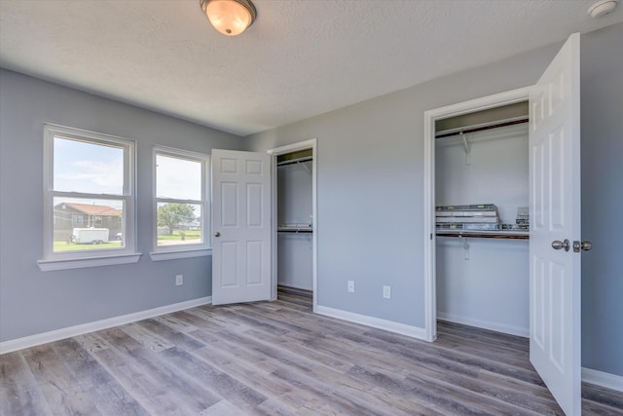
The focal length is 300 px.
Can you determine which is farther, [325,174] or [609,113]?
[325,174]

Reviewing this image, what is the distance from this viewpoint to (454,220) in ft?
10.2

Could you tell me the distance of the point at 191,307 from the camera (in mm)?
3771

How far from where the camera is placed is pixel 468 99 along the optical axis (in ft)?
8.33

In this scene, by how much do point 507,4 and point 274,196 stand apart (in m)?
3.13

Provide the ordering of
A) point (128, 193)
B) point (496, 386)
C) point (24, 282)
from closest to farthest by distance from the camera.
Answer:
point (496, 386)
point (24, 282)
point (128, 193)

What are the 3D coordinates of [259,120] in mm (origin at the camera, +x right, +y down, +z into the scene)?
(-674, -1134, 3844)

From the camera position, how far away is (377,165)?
10.1 ft

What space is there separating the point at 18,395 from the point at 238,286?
2232mm

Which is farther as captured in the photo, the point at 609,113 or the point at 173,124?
the point at 173,124

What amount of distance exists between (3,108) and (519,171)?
466cm

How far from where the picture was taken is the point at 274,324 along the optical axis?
313 cm

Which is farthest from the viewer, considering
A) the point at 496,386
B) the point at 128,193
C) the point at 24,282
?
the point at 128,193

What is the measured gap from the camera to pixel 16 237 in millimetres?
2539

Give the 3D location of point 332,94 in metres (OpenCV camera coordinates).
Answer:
(0.21, -1.16, 3.03)

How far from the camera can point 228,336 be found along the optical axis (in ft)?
9.24

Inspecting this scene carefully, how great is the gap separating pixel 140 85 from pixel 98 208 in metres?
1.35

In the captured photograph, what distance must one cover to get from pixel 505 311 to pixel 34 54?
4628mm

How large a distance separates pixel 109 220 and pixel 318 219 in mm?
2286

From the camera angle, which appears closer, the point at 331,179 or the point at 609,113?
the point at 609,113

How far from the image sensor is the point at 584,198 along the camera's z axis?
6.68ft

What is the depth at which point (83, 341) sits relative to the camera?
2709mm

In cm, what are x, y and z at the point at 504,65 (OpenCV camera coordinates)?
(154, -113, 237)
